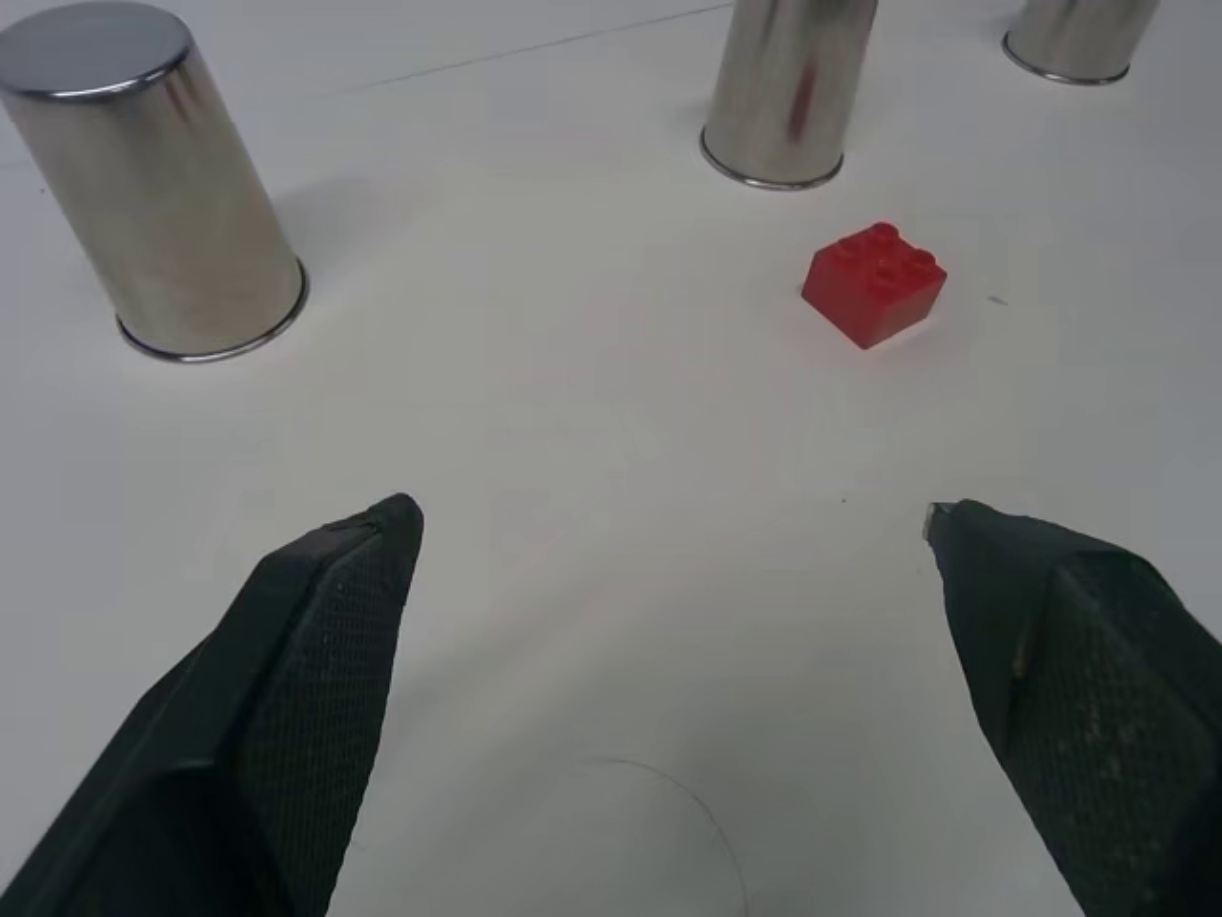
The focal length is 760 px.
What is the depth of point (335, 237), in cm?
27.2
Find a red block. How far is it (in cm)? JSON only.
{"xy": [871, 285], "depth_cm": 23.8}
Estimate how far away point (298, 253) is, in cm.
26.7
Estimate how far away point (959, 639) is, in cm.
9.1
